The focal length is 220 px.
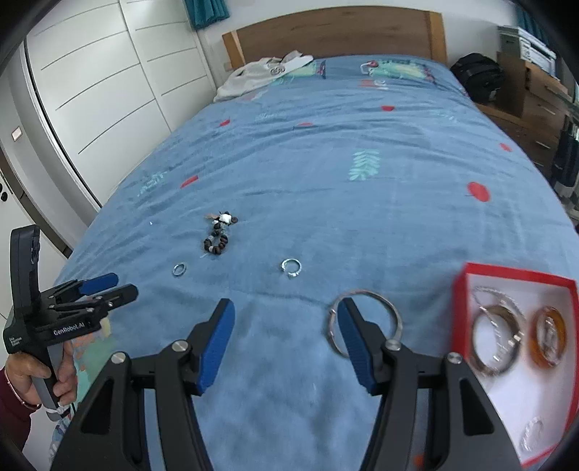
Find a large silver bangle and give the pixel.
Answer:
(365, 320)

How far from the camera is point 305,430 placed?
0.133m

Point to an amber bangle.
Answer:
(548,337)

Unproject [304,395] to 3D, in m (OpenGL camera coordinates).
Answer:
(0.015, -0.126, -0.153)

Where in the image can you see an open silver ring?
(291, 267)

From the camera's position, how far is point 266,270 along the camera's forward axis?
0.807 ft

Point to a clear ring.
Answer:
(532,433)

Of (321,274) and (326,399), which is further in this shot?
(321,274)

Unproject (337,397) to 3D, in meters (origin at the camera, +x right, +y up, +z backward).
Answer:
(0.041, -0.125, -0.145)

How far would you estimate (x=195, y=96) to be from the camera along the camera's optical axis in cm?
134.6

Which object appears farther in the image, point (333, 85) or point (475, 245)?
point (333, 85)

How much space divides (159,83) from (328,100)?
121.4cm

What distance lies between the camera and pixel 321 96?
65.4cm

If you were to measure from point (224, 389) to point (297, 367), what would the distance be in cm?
7.4

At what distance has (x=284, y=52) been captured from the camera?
44.51 inches

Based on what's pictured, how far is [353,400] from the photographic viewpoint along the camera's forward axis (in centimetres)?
14.1

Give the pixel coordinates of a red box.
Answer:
[514,276]

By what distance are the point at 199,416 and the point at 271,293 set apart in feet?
0.503

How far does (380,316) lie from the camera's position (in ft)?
0.607

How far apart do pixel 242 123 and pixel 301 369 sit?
0.683m

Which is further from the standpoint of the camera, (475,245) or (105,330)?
(105,330)

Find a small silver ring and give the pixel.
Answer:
(179,269)

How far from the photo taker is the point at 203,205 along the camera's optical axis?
1.182 feet
